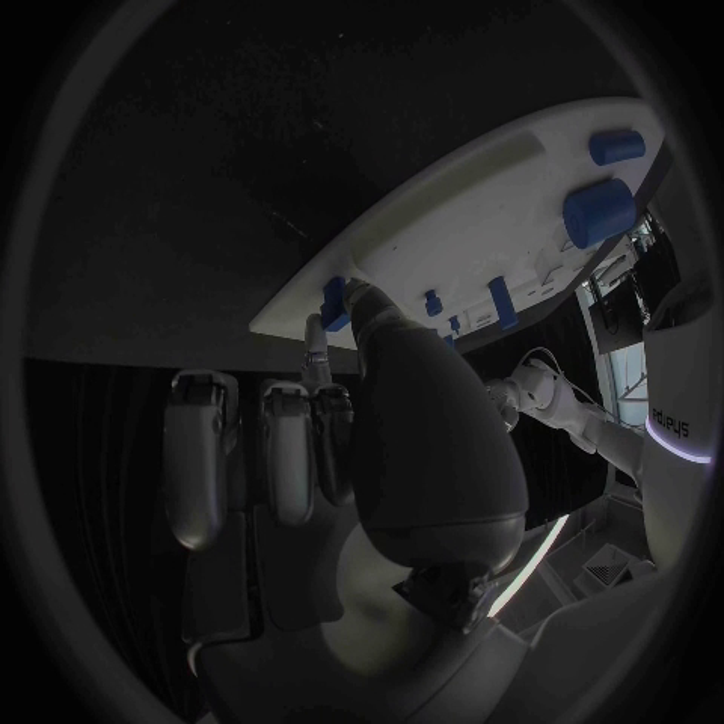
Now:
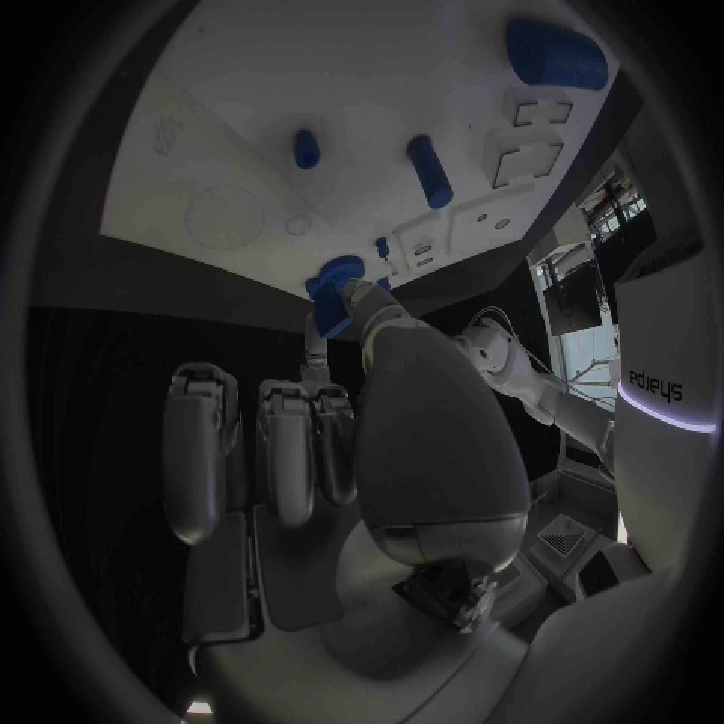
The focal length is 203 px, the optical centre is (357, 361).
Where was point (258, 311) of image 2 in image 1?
[345, 365]
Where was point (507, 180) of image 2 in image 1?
[552, 278]
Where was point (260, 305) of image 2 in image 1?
[349, 362]
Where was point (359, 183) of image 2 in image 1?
[452, 302]
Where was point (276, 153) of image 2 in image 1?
[409, 299]
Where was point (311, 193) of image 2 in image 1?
[420, 311]
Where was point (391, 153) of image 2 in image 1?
[476, 287]
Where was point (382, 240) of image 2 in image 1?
[455, 318]
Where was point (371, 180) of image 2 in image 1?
[460, 300]
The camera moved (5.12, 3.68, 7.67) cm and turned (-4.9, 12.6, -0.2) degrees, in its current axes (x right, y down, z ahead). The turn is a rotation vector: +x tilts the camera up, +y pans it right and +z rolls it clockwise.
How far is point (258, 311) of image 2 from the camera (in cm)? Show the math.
Match in image 1: (345, 365)
Lens distortion: too large to triangulate
Estimated depth ~ 29.6 cm
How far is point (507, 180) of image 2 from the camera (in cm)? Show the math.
Match in image 1: (552, 278)
Lens distortion: too large to triangulate
Estimated depth ~ 12.2 cm
